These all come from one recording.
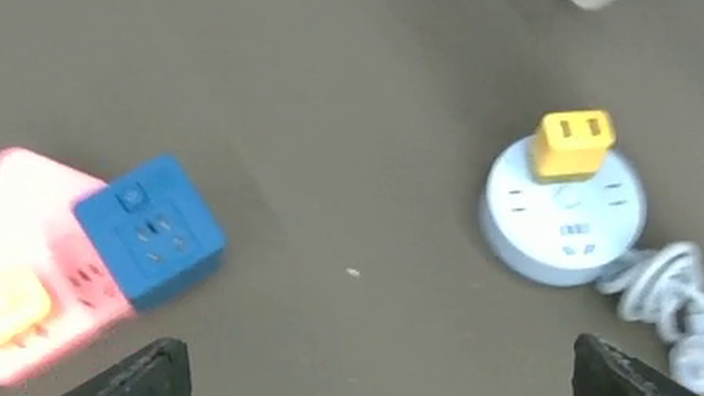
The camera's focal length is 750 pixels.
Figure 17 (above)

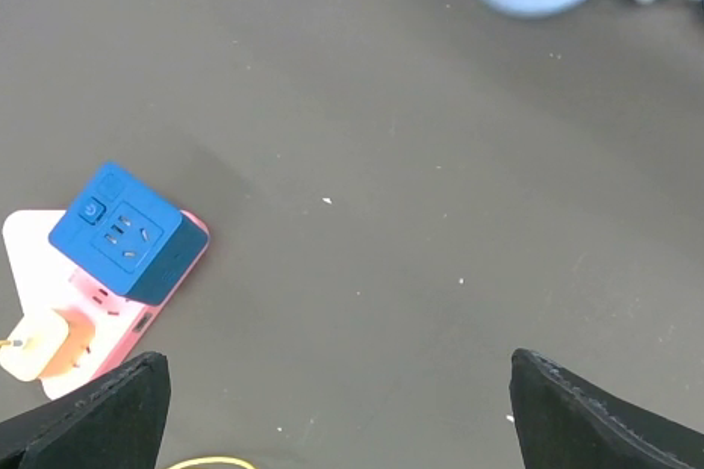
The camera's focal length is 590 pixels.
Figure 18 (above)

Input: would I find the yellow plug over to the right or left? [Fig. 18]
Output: left
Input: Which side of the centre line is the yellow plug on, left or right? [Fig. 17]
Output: left
